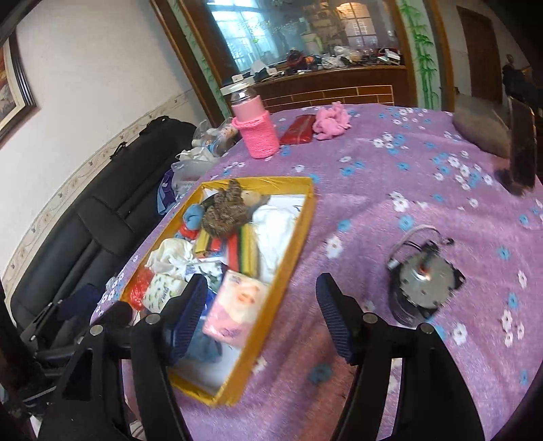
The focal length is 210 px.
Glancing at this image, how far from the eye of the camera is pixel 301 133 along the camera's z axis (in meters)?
0.49

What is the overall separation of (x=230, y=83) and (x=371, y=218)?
1.39m

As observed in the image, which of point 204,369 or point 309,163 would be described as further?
point 309,163

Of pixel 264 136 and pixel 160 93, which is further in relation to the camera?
pixel 160 93

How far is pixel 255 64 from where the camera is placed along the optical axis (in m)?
1.05

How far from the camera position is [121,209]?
100.6cm

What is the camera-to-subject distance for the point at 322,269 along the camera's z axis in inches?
9.41

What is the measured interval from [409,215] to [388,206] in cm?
3.5

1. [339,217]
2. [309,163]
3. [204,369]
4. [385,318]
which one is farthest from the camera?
[309,163]

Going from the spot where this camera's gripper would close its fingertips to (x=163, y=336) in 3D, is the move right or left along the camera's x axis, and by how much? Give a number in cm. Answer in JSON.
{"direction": "left", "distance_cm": 4.0}

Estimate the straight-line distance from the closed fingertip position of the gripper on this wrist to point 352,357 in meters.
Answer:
0.08

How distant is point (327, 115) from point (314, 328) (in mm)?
498

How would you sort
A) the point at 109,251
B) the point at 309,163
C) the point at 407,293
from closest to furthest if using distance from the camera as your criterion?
the point at 407,293
the point at 309,163
the point at 109,251

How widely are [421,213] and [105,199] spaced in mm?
1332

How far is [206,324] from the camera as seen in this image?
19.3 centimetres

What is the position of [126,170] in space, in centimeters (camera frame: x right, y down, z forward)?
(-81.5, -32.2, 105.5)

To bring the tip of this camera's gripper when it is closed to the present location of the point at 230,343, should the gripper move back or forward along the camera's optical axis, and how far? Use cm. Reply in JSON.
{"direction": "forward", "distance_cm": 5.5}

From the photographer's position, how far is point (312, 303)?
0.21 meters

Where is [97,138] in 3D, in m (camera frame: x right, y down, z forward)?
(-1.101, -0.569, 1.009)

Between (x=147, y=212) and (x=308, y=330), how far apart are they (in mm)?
1159

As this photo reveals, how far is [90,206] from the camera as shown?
0.89m

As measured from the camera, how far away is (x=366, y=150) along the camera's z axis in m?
0.37

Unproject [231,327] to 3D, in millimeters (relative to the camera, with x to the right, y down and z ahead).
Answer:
(-30, 105, 192)

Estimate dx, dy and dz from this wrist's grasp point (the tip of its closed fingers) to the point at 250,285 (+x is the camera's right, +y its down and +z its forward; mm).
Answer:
(-13, 30, 91)

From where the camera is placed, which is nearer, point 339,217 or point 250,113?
point 339,217

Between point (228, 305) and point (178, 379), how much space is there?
11.0 centimetres

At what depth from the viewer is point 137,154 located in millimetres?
1104
